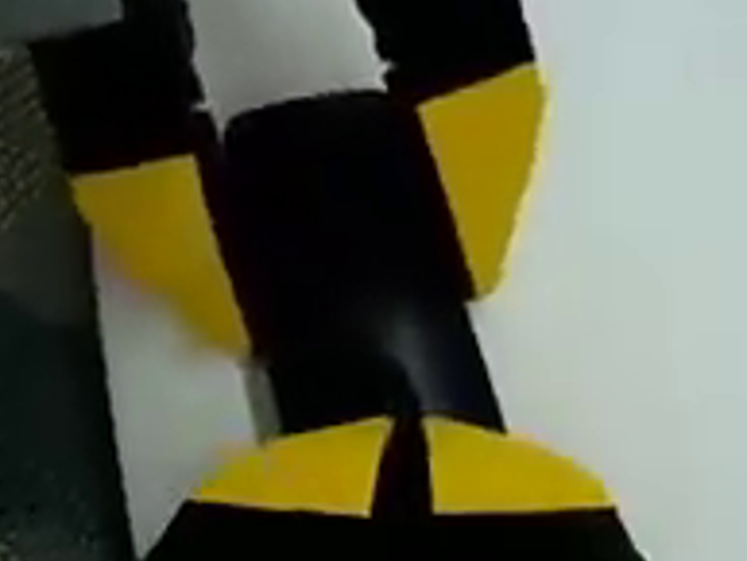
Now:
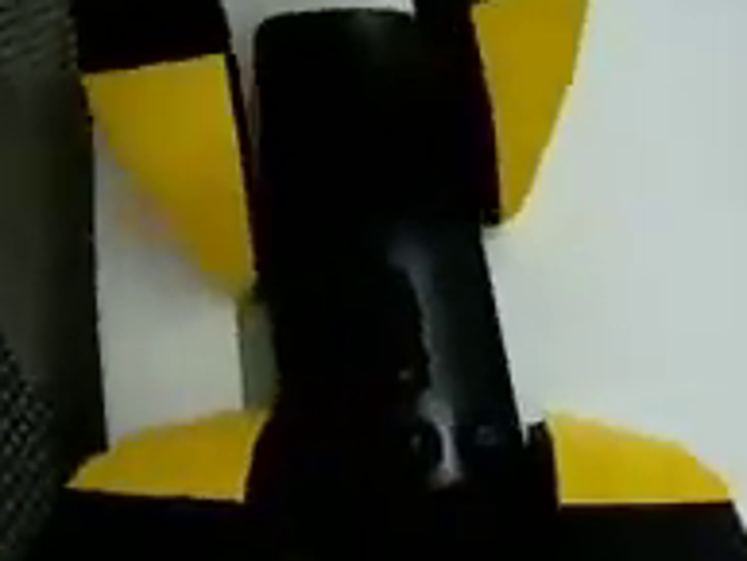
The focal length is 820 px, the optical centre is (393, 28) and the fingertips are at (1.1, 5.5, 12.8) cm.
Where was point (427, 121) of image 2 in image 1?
[392, 210]
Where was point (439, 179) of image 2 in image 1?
[410, 261]
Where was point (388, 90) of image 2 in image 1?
[355, 180]
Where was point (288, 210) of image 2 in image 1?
[272, 282]
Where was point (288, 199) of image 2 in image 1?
[271, 271]
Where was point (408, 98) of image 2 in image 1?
[373, 187]
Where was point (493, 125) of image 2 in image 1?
[453, 216]
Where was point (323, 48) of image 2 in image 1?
[292, 140]
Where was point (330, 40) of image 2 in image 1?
[300, 131]
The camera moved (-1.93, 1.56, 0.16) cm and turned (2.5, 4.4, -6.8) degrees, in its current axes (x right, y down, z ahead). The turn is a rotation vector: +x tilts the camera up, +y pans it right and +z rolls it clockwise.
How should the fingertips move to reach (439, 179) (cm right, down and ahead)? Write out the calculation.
Same point in image 1: (410, 261)
Lens distortion: small
Without the rotation = (410, 261) rotated by (-2.5, -4.4, 6.8) degrees = (317, 297)
Disparity in x = 317 − 439 = -122 px
Pixels from centre = 317 − 393 = -76 px
Depth = (focal length × move right − pixels from centre × move ahead) ÷ disparity = (820 × (-1.93) − (-76) × 0.16) ÷ (-122) = (-1582.6 − (-12.16)) ÷ (-122) = -1570.44 ÷ (-122) = 12.9 cm
Right of the camera = (x − centre x) × depth ÷ focal length = (439 − 393) × 12.9 ÷ 820 = 0.7 cm
Down from the camera = (y − centre y) × depth ÷ focal length = (179 − 28) × 12.9 ÷ 820 = 2.4 cm
From the fingertips = (right, down, depth) − fingertips = (0.7, 2.4, 12.9) − (1.1, 5.5, 12.8) = (-0.4, -3.1, 0.1) cm
Between the fingers? no
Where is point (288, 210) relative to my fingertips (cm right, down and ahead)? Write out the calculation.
Same point in image 1: (272, 282)
Lens distortion: small
Without the rotation = (272, 282) rotated by (-2.5, -4.4, 6.8) degrees = (172, 306)
Disparity in x = 172 − 288 = -116 px
Pixels from centre = 172 − 393 = -221 px
Depth = (focal length × move right − pixels from centre × move ahead) ÷ disparity = (820 × (-1.93) − (-221) × 0.16) ÷ (-116) = (-1582.6 − (-35.36)) ÷ (-116) = -1547.24 ÷ (-116) = 13.3 cm
Right of the camera = (x − centre x) × depth ÷ focal length = (288 − 393) × 13.3 ÷ 820 = -1.7 cm
Down from the camera = (y − centre y) × depth ÷ focal length = (210 − 28) × 13.3 ÷ 820 = 3.0 cm
From the fingertips = (right, down, depth) − fingertips = (-1.7, 3.0, 13.3) − (1.1, 5.5, 12.8) = (-2.8, -2.5, 0.5) cm
Between the fingers? no
